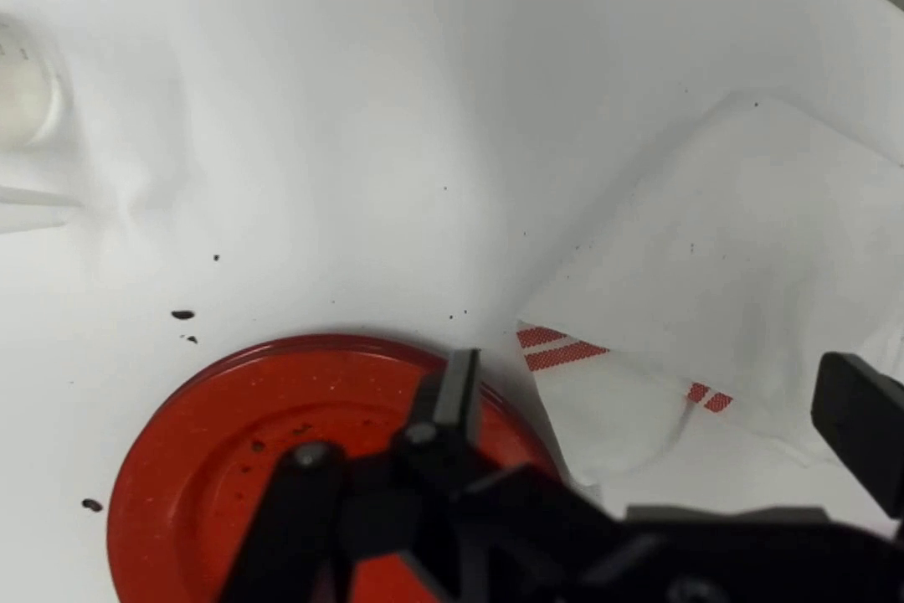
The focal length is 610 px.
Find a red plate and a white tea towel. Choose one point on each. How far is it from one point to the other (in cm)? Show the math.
Red plate: at (300, 390), depth ≈ 32.8 cm
White tea towel: at (742, 273), depth ≈ 33.9 cm
Difference in the image plane ≈ 24.8 cm
Depth difference = 33.9 − 32.8 = 1.1 cm
Straight-line distance = √(difference in the image plane² + depth difference²) = √(24.8² + 1.1²) = 24.8 cm
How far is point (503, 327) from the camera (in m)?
0.35
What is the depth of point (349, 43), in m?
0.31
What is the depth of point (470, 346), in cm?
34.9
